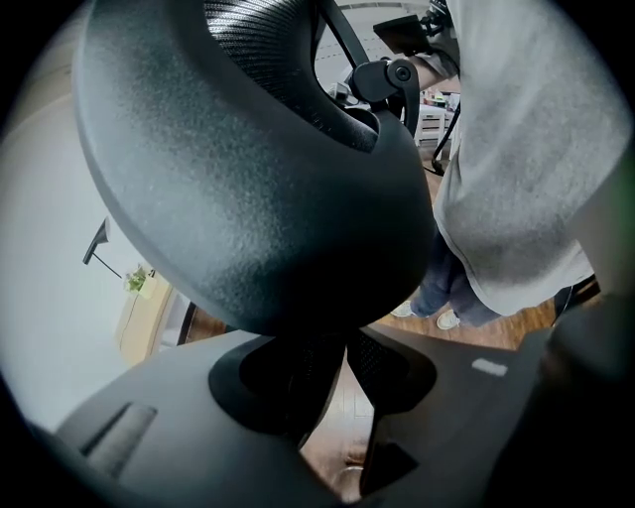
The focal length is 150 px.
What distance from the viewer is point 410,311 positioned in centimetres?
79.1
